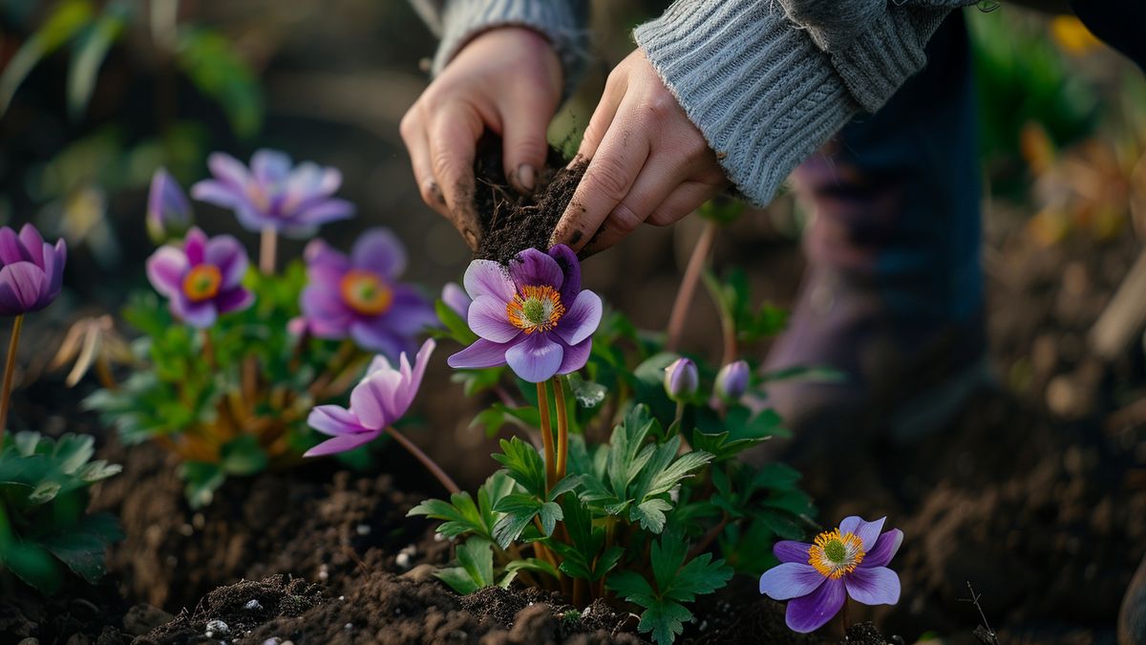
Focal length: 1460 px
camera to the light purple anemone flower at column 274, row 193 longer than camera to the clump of dark soil at column 517, row 207?
Answer: Yes
Tell me the distance from the viewpoint to the spot at column 1131, row 326. I need it in millimeters.
Answer: Approx. 1064 millimeters
The spot at column 296, row 205 — depth in millimeters?
Answer: Approx. 869 millimeters
